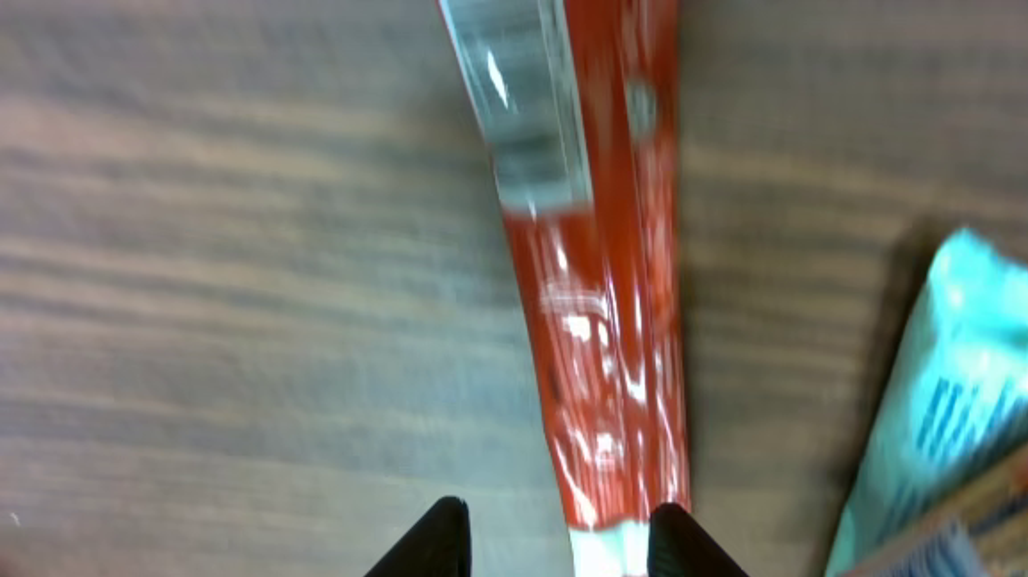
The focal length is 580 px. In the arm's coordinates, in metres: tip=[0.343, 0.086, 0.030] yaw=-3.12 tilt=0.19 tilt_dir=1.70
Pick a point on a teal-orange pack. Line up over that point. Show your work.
Teal-orange pack: pixel (998, 463)
Spot straight below the gripper: (561, 407)
Gap right in the picture ≈ 0.071 m
Gap up in the picture ≈ 0.009 m, ignoring height (the point only appears below the landing spot because of the viewpoint)
Picture right, in the arm's axes = (cos(yaw), sin(yaw)) = (cos(-3.12), sin(-3.12)) = (-1.000, -0.022)
Picture up, in the arm's axes = (-sin(yaw), cos(yaw)) = (0.022, -1.000)
Move = gap right · picture right + gap up · picture up = 0.071 · (-1.000, -0.022) + 0.009 · (0.022, -1.000) = (-0.071, -0.011) m
Goal = tip + move = (0.343, 0.086) + (-0.071, -0.011) = (0.272, 0.075) m
Length of the move = √((-0.071)² + (-0.011)²) = 0.072 m
Lined up already (within 0.02 m)? 0.072 ≥ 0.02, so no
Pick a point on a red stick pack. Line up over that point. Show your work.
Red stick pack: pixel (606, 268)
Spot straight below the gripper: (561, 407)
Gap right in the picture ≈ 0.008 m
Gap up in the picture ≈ 0.032 m
Picture right, in the arm's axes = (cos(yaw), sin(yaw)) = (cos(-3.12), sin(-3.12)) = (-1.000, -0.022)
Picture up, in the arm's axes = (-sin(yaw), cos(yaw)) = (0.022, -1.000)
Move = gap right · picture right + gap up · picture up = 0.008 · (-1.000, -0.022) + 0.032 · (0.022, -1.000) = (-0.007, -0.032) m
Goal = tip + move = (0.343, 0.086) + (-0.007, -0.032) = (0.336, 0.054) m
Length of the move = √((-0.007)² + (-0.032)²) = 0.033 m
Lined up already (within 0.02 m)? 0.033 ≥ 0.02, so no
